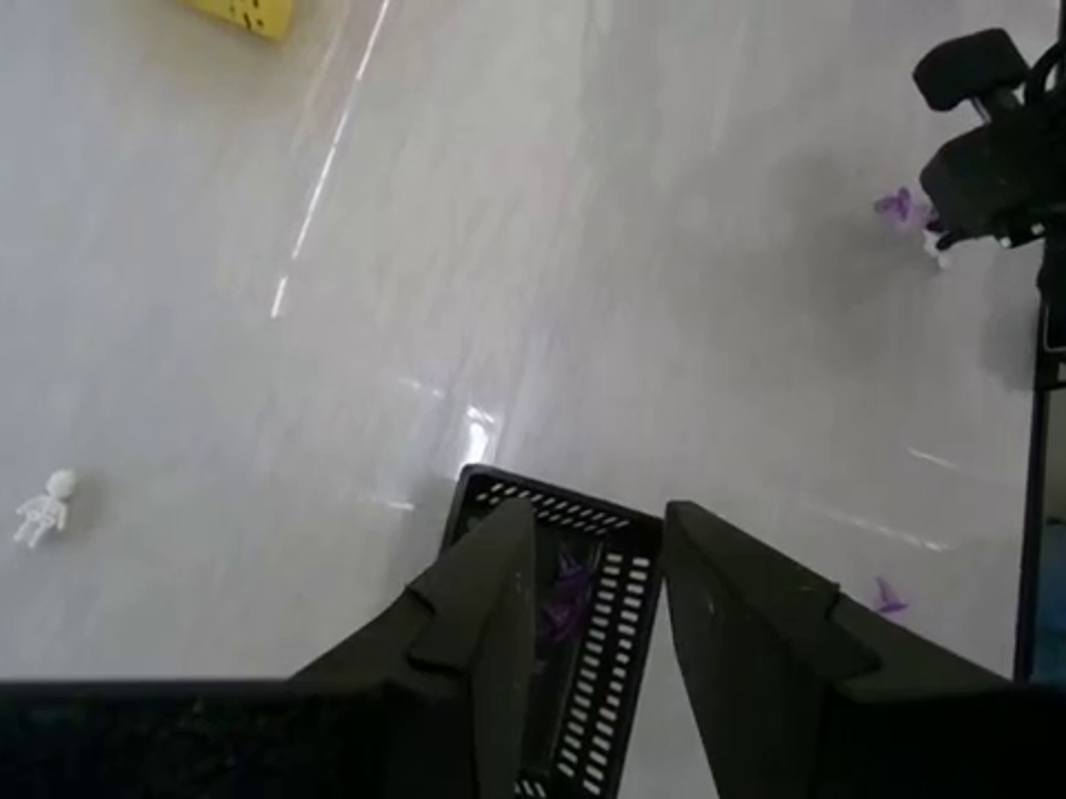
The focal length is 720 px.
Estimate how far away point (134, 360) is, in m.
0.346
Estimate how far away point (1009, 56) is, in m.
0.421
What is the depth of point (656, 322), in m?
0.438
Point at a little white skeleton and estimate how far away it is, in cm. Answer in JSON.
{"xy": [45, 509], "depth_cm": 32.0}
